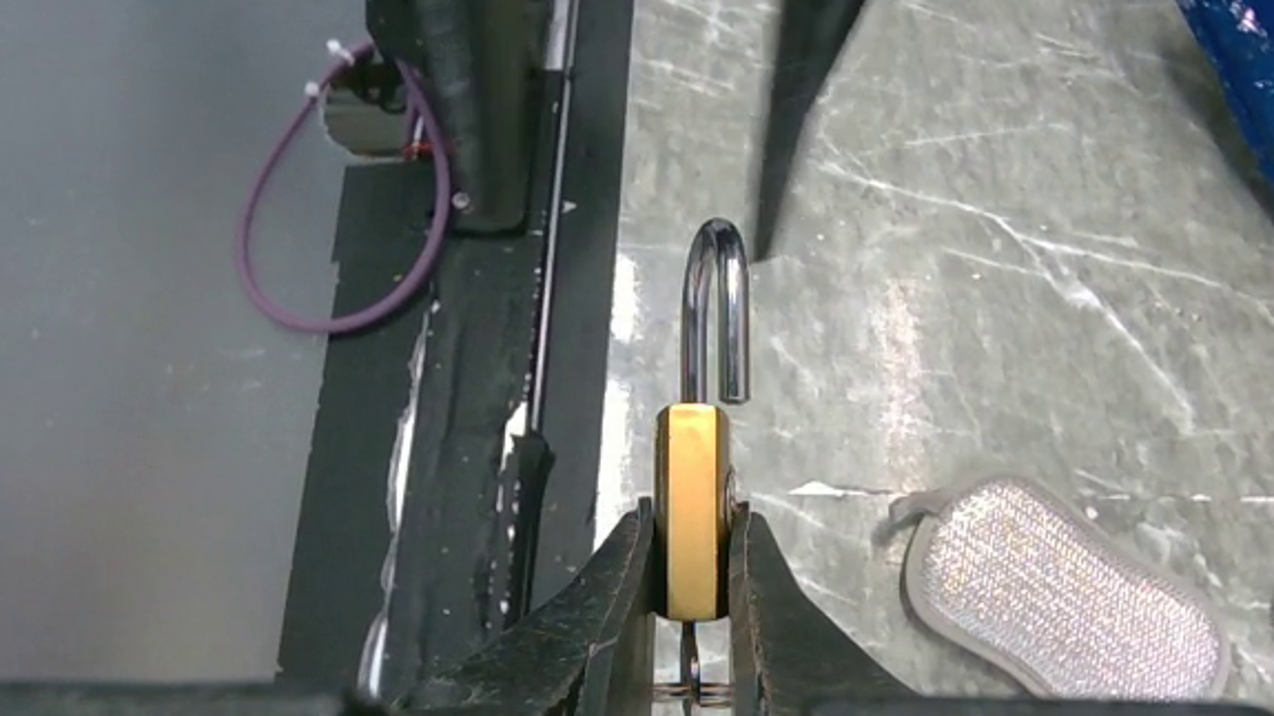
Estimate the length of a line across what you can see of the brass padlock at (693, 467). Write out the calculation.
Actual size ≈ 1.1 cm
Endpoints: (657, 464), (732, 472)
Size in the image = √((732 − 657)² + (472 − 464)²) = 75 px
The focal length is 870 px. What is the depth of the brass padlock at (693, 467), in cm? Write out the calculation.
Distance = focal length × actual size ÷ size in the image = 870 × 1.1 ÷ 75 = 12.8 cm
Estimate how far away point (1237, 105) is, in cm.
46.4
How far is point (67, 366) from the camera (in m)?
0.496
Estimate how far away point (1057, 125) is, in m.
0.512
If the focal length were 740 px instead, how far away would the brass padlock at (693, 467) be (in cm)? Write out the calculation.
Distance = focal length × actual size ÷ size in the image = 740 × 1.1 ÷ 75 = 10.9 cm
